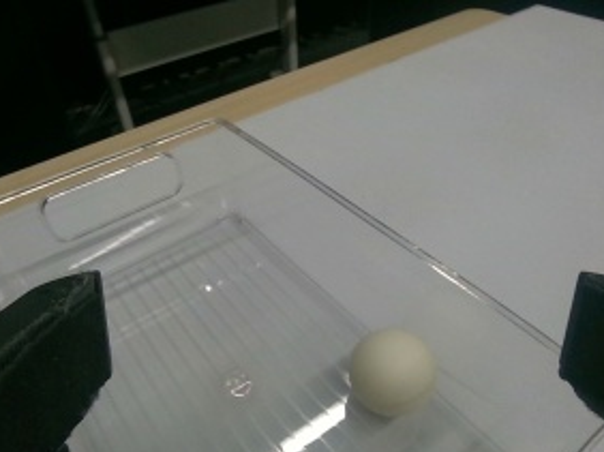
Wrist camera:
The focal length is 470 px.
the depth at the small white ball near (x=390, y=371), in cm? Roughly is fine.
21
How wide should I open the fingers to get around the small white ball near (x=390, y=371), in cm? Roughly is fine.
4
